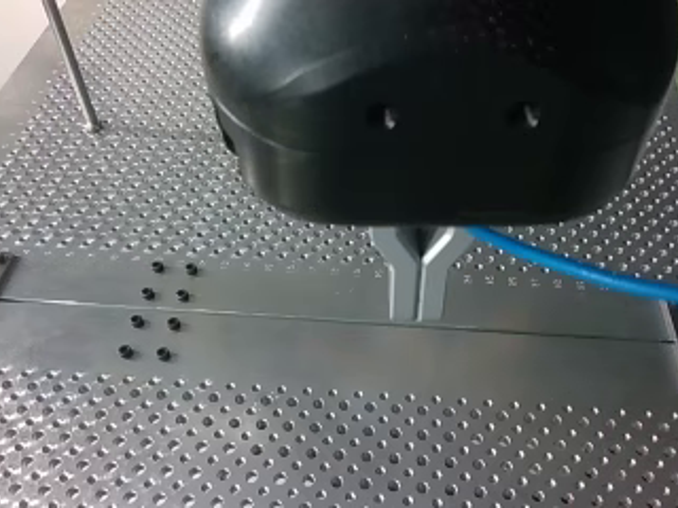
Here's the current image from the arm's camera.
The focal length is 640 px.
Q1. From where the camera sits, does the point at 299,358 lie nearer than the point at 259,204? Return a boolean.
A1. true

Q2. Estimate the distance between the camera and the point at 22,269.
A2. 58.5 centimetres

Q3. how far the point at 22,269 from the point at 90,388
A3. 15.0 centimetres

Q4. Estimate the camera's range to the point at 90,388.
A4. 50.3 centimetres

